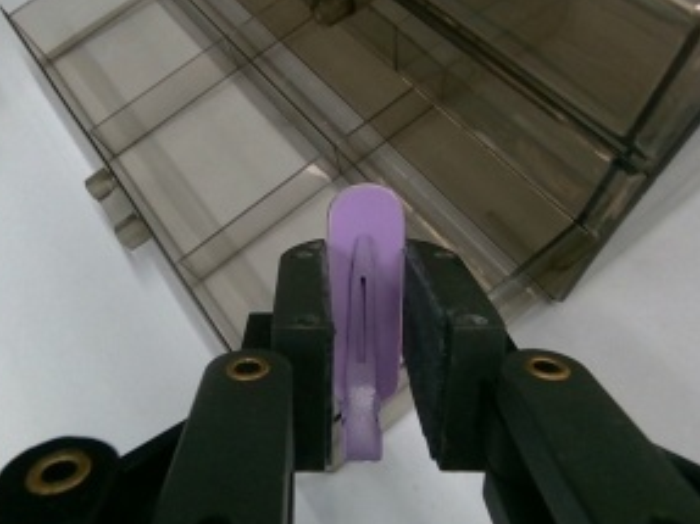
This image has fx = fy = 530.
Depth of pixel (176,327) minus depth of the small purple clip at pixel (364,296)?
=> 3.3 inches
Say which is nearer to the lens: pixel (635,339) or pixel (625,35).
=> pixel (625,35)
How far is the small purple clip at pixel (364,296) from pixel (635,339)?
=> 4.2 inches
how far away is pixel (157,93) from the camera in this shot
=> 8.7 inches
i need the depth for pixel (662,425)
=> 6.0 inches
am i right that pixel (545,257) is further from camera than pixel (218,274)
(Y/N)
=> N
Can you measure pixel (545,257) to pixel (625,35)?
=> 2.6 inches
